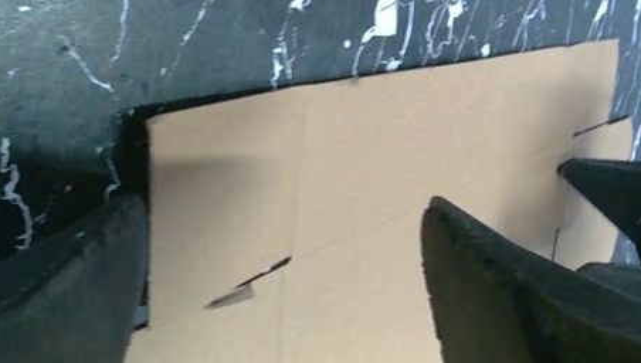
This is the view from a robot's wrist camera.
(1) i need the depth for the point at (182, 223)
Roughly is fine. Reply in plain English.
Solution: In camera coordinates, the point at (182, 223) has a depth of 6 in.
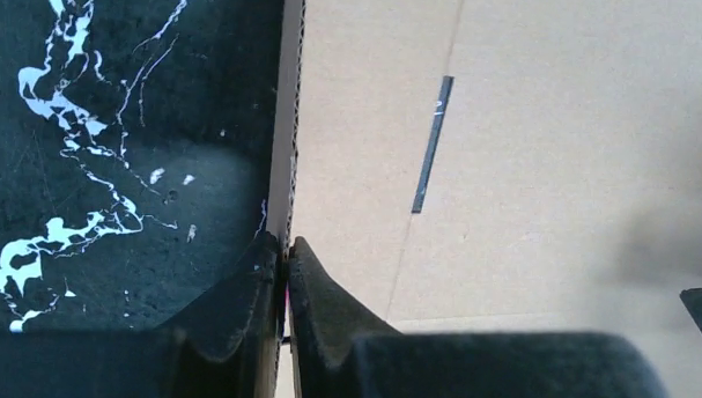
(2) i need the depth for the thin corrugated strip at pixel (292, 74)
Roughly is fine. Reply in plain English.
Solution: In camera coordinates, the thin corrugated strip at pixel (292, 74) has a depth of 7 in.
